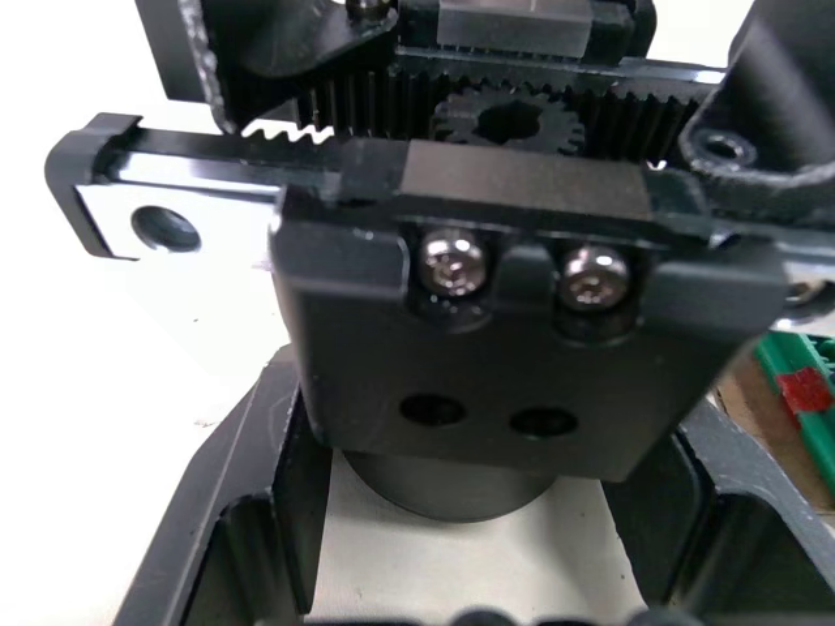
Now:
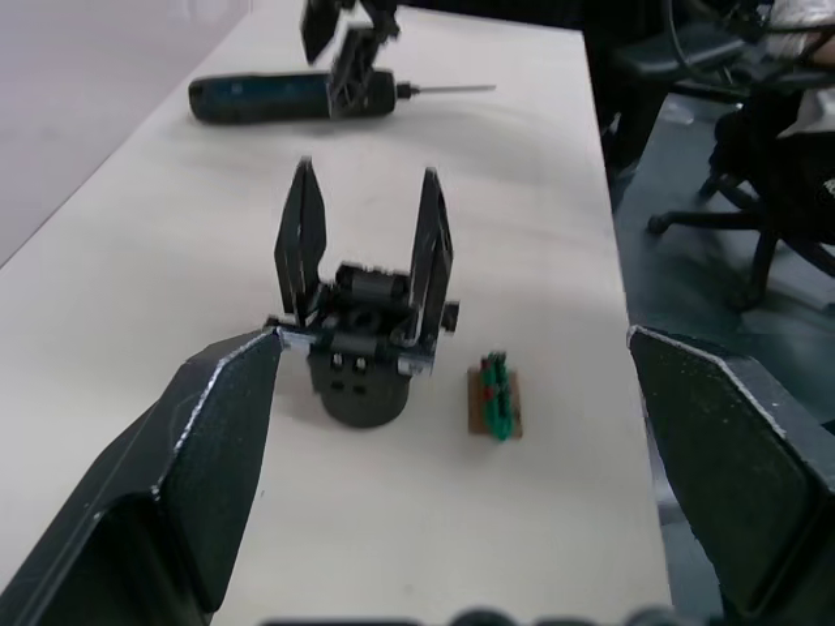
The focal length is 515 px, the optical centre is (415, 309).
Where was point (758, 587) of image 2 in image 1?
on the gripper
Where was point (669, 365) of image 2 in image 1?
on the gripper
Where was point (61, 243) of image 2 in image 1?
out of view
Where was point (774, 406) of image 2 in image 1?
on the gripper
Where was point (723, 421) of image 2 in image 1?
on the gripper
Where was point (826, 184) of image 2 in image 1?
out of view
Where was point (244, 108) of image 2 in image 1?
out of view
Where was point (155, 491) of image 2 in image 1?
on the gripper
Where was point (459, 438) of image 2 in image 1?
hidden
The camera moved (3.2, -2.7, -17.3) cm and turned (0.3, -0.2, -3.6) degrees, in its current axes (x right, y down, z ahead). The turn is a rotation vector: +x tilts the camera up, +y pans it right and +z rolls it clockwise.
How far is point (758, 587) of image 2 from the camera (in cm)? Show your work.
Match in image 1: it moves with the camera, so can't triangulate
Depth ≈ 6.6 cm
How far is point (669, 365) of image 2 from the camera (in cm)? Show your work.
Match in image 1: it moves with the camera, so can't triangulate
Depth ≈ 8.5 cm
